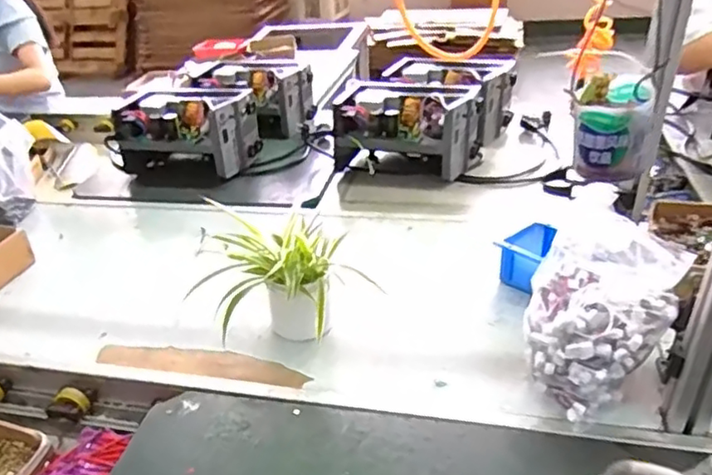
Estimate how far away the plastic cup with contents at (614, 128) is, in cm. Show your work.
Edges: (618, 74), (618, 183)
True size ~ 9.2 cm
Size in pixels = 183 - 74 = 109 px
Focal length ~ 610 px
Depth = focal length * true size / size in pixels = 610 * 9.2 / 109 = 51.5 cm
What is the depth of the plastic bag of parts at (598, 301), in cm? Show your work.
Edges: (646, 225), (545, 391)
True size ~ 23.2 cm
Size in pixels = sqrt((646 - 545)**2 + (391 - 225)**2) = 194 px
Depth = focal length * true size / size in pixels = 610 * 23.2 / 194 = 72.9 cm
